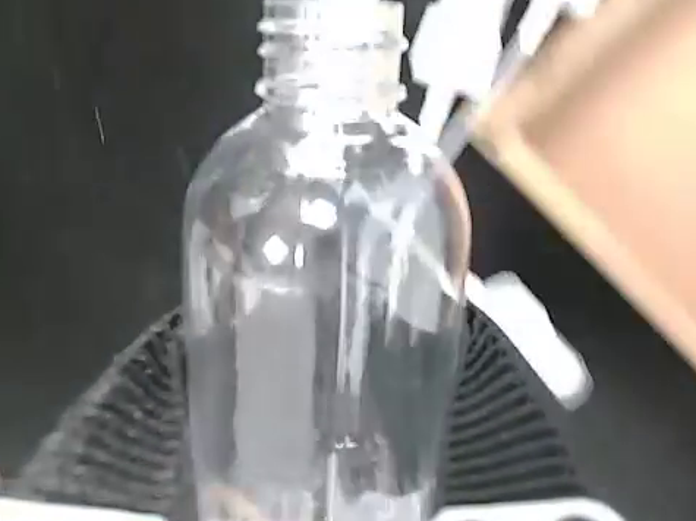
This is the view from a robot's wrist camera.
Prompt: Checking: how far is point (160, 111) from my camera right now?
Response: 0.202 m

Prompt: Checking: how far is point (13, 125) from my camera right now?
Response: 0.204 m

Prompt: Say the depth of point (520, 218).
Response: 0.214 m

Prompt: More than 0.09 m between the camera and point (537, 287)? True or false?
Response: True

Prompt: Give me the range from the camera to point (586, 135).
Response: 0.205 m

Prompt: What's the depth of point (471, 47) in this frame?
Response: 0.190 m

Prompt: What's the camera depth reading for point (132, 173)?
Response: 0.208 m

